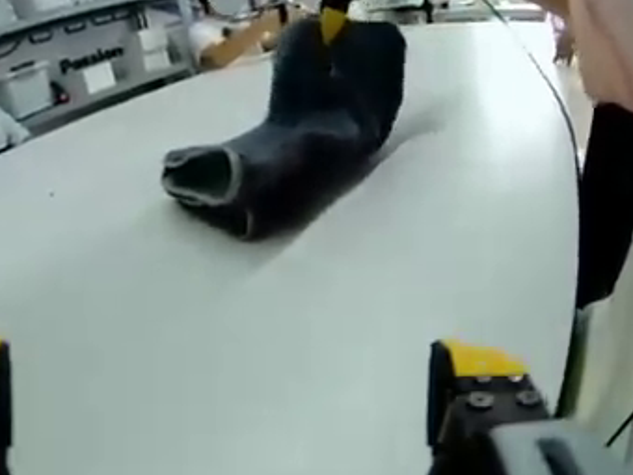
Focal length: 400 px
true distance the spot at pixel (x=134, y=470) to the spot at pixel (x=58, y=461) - 0.047 metres.
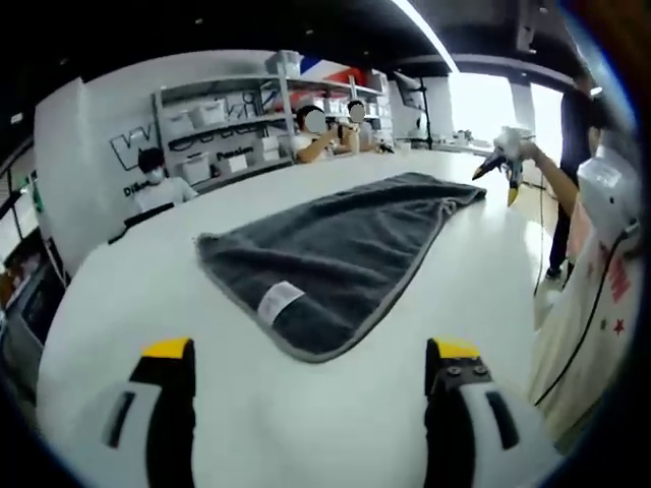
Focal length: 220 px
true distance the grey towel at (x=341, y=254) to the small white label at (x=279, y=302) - 0.110 metres.
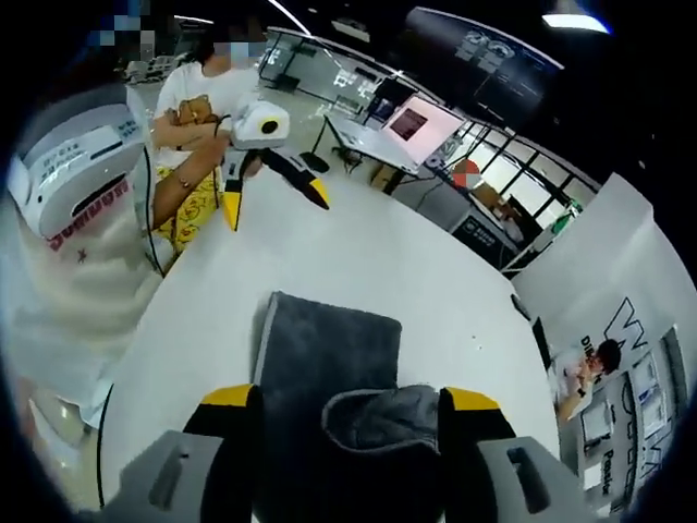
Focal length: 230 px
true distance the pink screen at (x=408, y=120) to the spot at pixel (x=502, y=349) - 0.822 metres.
